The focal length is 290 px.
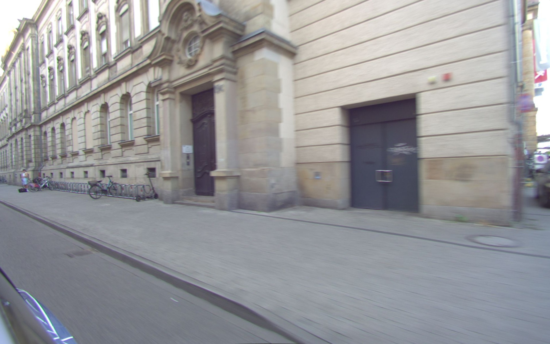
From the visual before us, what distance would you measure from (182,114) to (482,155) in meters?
9.82

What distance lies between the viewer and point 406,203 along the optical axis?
7.96 m

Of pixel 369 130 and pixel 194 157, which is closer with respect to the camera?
pixel 369 130

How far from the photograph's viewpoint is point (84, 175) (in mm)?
21271

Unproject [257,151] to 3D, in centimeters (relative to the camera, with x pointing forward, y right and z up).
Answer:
(885, -41, 59)

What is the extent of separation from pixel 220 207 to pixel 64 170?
22.2 metres

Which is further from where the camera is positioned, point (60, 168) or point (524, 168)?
point (60, 168)

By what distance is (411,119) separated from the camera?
7.87 meters

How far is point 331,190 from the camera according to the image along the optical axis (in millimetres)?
8744

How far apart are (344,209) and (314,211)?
99cm

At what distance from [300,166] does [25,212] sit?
11.1m

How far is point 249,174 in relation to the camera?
29.5 ft

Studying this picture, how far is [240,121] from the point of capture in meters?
9.35

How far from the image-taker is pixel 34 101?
30.8 meters

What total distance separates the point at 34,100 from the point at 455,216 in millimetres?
39320

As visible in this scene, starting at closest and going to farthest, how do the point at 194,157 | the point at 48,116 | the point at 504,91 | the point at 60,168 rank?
the point at 504,91
the point at 194,157
the point at 60,168
the point at 48,116

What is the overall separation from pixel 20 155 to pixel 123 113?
27607 millimetres

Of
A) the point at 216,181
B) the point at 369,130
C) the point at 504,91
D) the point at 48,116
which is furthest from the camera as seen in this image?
the point at 48,116

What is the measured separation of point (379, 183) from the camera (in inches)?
335

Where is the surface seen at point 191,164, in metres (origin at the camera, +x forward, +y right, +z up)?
(11.68, -3.25, 0.27)

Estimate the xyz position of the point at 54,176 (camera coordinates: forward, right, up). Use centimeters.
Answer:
(2664, -2011, -46)

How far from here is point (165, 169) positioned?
11.5 meters

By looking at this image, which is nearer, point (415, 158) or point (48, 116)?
point (415, 158)
